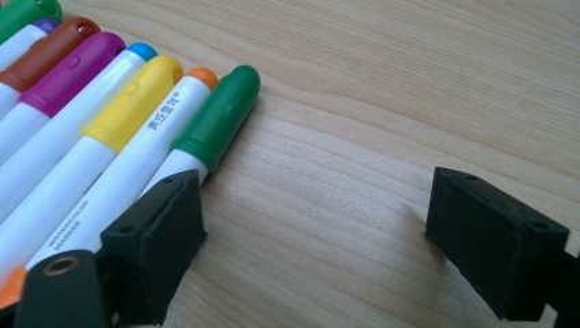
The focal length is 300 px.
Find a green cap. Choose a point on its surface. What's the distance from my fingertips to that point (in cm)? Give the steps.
Where the fingertips would meet: pixel (313, 181), depth ≈ 11.2 cm
Green cap: pixel (205, 137), depth ≈ 10.3 cm
Ahead = object depth - fingertip depth = 10.3 - 11.2 = -0.9 cm
Right of the fingertips ≈ -3.8 cm
Down from the fingertips ≈ -1.6 cm
Total distance = √(ahead² + right² + down²) = √((-0.9)² + (-3.8)² + (-1.6)²) = 4.2 cm
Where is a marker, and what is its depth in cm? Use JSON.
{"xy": [30, 163], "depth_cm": 9.4}
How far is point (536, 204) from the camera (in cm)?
10.8
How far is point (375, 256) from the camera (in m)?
0.099
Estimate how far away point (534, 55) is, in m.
0.145
